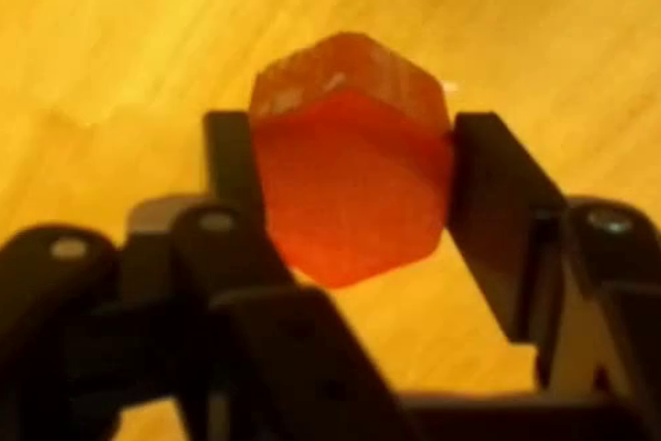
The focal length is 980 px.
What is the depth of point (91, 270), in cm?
11.4
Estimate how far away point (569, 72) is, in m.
0.332
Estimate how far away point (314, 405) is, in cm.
8.5
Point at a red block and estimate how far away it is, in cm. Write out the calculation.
Location: (350, 106)
Edge pixels: (334, 36), (376, 275)
Apparent span = sqrt((376 - 334)^2 + (275 - 36)^2) = 243 px
Actual span ≈ 4.3 cm
Depth = focal length * actual span / apparent span = 980 * 4.3 / 243 = 17.3 cm
